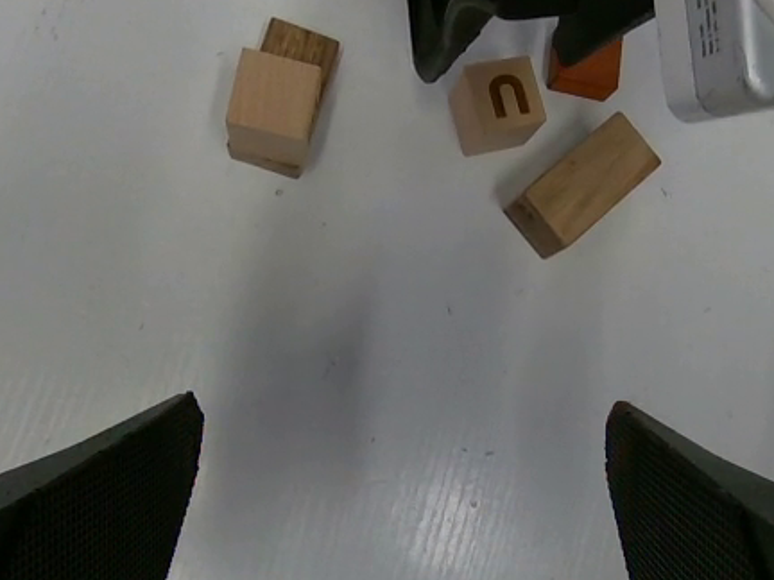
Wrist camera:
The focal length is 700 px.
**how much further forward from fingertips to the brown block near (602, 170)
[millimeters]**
159 mm.

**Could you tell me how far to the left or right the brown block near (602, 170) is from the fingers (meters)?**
Right: 0.077 m.

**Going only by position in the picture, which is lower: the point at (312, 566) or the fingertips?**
The point at (312, 566).

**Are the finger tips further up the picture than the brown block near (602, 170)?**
No.

